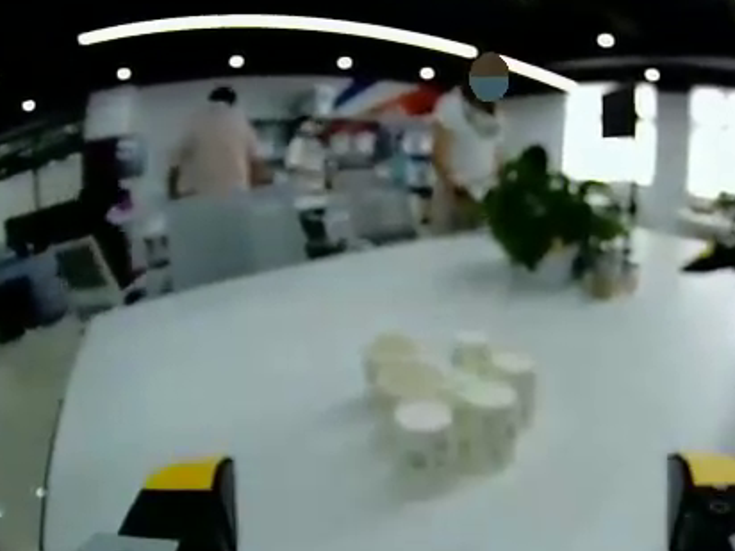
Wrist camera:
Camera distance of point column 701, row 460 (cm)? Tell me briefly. Estimated at 6.6 cm.
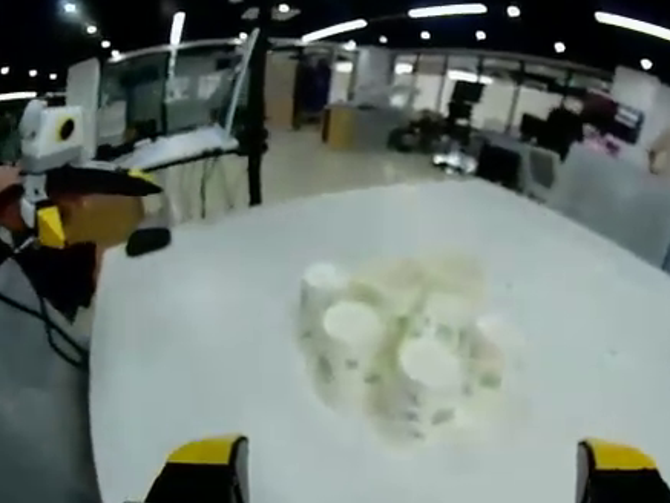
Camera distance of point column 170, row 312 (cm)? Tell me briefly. Estimated at 39.6 cm.
